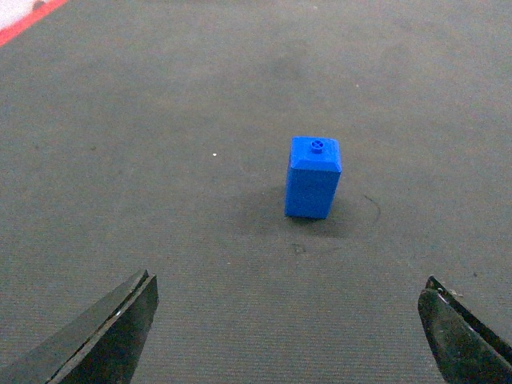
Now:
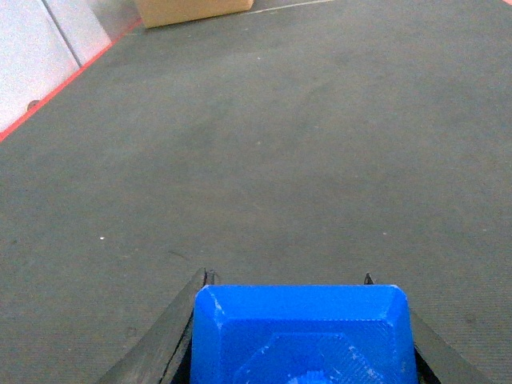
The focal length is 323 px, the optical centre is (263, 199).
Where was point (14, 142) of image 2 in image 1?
[34, 42]
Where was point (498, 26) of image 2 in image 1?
out of view
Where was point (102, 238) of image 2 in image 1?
[213, 154]
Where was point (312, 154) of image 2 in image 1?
[417, 104]
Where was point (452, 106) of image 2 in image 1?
out of view
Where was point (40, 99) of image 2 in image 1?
[47, 1]
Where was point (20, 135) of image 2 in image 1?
[40, 35]
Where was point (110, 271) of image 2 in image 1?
[241, 188]
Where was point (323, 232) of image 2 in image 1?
[463, 172]
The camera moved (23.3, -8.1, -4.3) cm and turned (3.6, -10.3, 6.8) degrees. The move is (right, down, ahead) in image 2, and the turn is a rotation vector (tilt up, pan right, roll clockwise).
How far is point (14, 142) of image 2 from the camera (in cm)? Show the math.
Match in image 1: (34, 42)
Lens distortion: small
Without the rotation = (34, 42) rotated by (-3.6, 10.3, -6.8) degrees = (103, 102)
Disparity in x = 103 - 14 = 89 px
Pixels from centre = 103 - 263 = -160 px
Depth = (focal length * move right - pixels from centre * move ahead) / disparity = (323 * 23.3 - (-160) * (-4.3)) / 89 = (7525.9 - 688) / 89 = 6837.9 / 89 = 76.8 cm
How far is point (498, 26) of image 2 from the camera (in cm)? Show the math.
Match in image 1: out of view, so can't triangulate
Depth: about 73.4 cm
